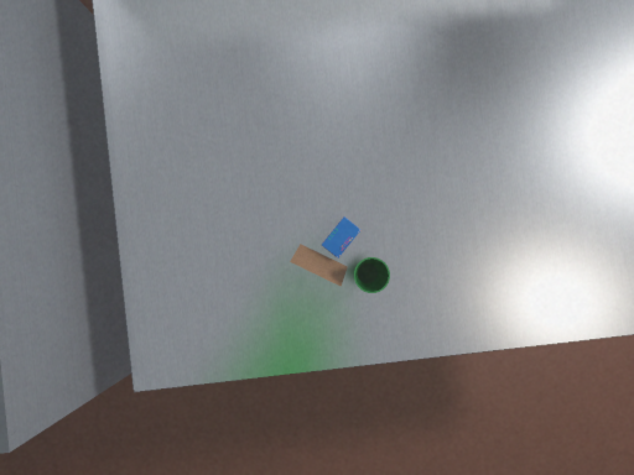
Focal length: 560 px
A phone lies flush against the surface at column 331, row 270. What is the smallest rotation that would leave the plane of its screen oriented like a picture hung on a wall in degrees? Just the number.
24
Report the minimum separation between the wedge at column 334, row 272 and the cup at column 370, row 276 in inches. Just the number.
0.7
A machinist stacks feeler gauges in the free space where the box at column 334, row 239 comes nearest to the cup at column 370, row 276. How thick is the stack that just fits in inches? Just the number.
1.6
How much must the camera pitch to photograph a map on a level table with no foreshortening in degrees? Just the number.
2
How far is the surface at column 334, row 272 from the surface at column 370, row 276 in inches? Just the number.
3.5
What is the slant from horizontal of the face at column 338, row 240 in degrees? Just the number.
0
